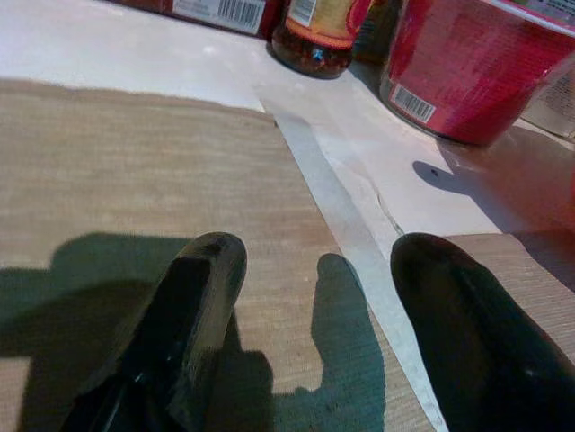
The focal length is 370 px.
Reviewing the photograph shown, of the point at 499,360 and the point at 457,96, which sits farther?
the point at 457,96

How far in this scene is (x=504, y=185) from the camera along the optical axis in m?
0.236

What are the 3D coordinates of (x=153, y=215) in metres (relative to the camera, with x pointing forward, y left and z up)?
(0.129, 0.049, 0.001)

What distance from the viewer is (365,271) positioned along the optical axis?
5.57 inches

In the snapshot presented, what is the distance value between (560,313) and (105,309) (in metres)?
0.181

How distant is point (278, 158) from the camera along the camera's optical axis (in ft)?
0.581

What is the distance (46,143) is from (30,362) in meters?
0.085

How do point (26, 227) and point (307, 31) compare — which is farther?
point (307, 31)

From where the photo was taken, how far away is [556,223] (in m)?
0.218

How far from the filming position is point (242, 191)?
152mm

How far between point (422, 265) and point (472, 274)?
0.55 inches

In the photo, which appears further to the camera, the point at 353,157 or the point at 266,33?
the point at 266,33

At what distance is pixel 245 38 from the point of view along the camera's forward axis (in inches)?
11.11

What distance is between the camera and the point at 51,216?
4.58 inches

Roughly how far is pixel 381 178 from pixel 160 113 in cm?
11.7

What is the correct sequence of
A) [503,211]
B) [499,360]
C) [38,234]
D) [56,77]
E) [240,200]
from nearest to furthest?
[499,360] → [38,234] → [240,200] → [56,77] → [503,211]

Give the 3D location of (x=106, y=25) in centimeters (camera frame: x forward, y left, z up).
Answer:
(22.8, 11.7, 12.2)

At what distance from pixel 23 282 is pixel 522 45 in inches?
10.14

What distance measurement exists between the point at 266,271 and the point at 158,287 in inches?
2.34

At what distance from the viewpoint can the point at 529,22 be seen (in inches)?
7.62

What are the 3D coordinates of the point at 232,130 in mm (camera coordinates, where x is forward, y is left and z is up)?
(181, 29, 43)

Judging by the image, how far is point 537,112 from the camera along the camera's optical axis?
33.7 cm

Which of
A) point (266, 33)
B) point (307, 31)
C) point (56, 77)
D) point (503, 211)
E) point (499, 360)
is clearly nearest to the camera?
point (499, 360)
